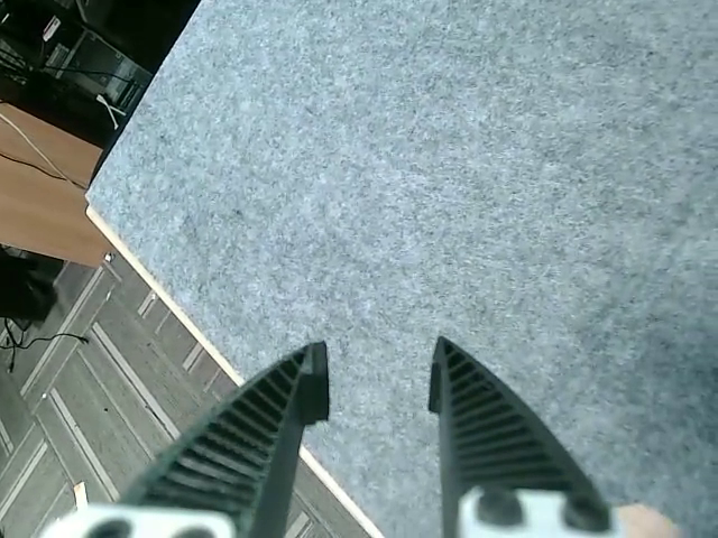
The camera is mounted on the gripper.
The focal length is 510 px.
Q: Work out how far the spot at 417,356 is from the camera's viewpoint. Report lengths in millimeters.
A: 261 millimeters
Q: Judging from the image, how far is the spot at 536,389 from the spot at 527,216 (millimeters)?
A: 83 millimeters
Q: Estimate depth: the spot at 342,335. Report lengths in millimeters.
A: 284 millimeters
Q: is the spot at 707,492 further away than 300 millimeters from cam
Write 1 for yes and 0 for no.
A: 0
Q: How far is it from the spot at 707,492 over to the spot at 417,356 (millimeters)?
A: 130 millimeters
Q: Compute the norm of the vector from the spot at 285,204 to the spot at 342,335. Report lengths in millimeters.
A: 96 millimeters
Q: What's the depth to the spot at 285,204 (millimeters)?
A: 323 millimeters
Q: Need depth of the spot at 284,48 from the camera. Report lengths in millimeters.
A: 353 millimeters
